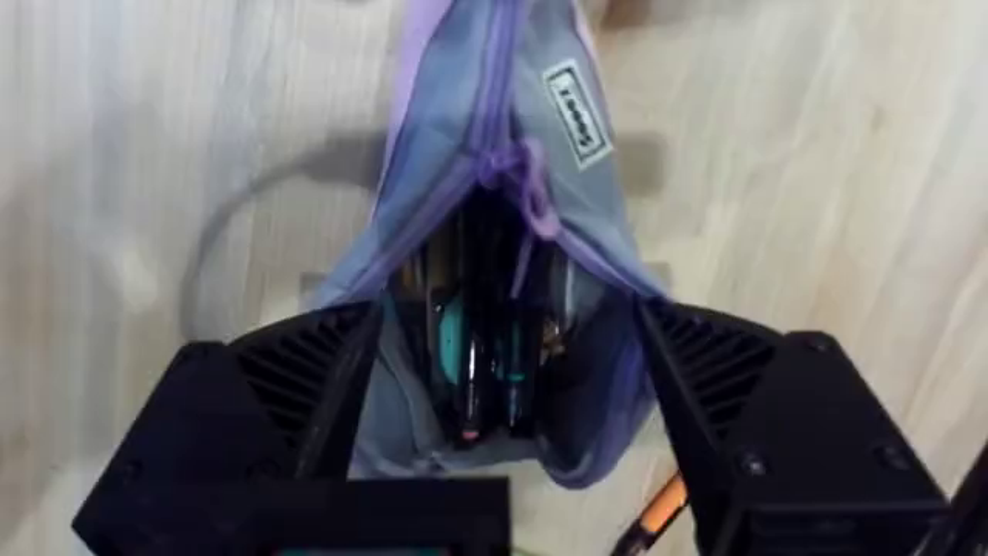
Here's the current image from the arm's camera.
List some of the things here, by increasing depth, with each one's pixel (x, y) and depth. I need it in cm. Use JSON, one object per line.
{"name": "black pen", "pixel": [473, 237], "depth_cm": 22.1}
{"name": "orange marker", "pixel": [670, 499], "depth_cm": 31.1}

